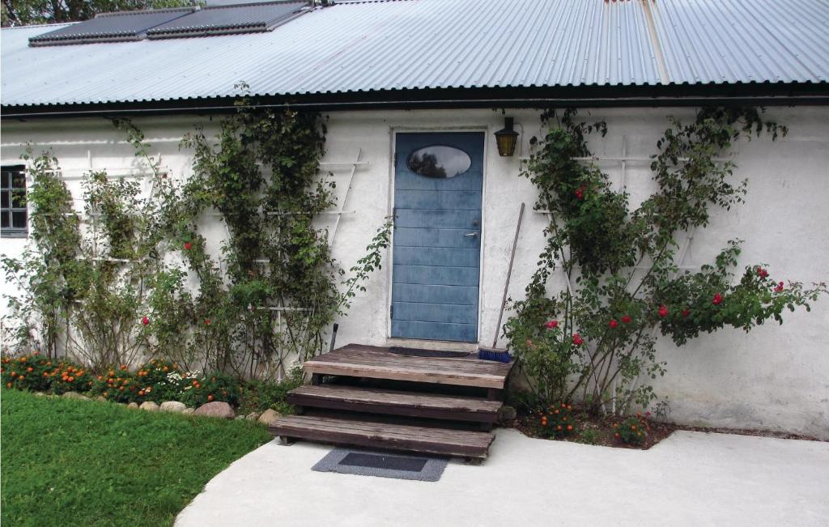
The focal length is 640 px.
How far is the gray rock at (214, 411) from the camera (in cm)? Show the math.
Edge pixels: (195, 410), (235, 413)
True size: about 36.1 cm
Size in the image = sqrt((235 - 195)^2 + (413 - 410)^2) = 40 px
Distance = focal length * true size / size in the image = 640 * 36.1 / 40 = 577.6 cm
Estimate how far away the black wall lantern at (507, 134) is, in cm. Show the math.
Edge pixels: (504, 117), (512, 155)
True size: about 35.5 cm
Size in the image = sqrt((512 - 504)^2 + (155 - 117)^2) = 39 px
Distance = focal length * true size / size in the image = 640 * 35.5 / 39 = 582.6 cm
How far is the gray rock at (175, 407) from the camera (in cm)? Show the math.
Edge pixels: (160, 405), (187, 408)
True size: about 25.6 cm
Size in the image = sqrt((187 - 160)^2 + (408 - 405)^2) = 27 px
Distance = focal length * true size / size in the image = 640 * 25.6 / 27 = 606.8 cm
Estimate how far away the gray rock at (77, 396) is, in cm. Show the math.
Edge pixels: (62, 395), (89, 398)
True size: about 26.3 cm
Size in the image = sqrt((89 - 62)^2 + (398 - 395)^2) = 27 px
Distance = focal length * true size / size in the image = 640 * 26.3 / 27 = 623.4 cm
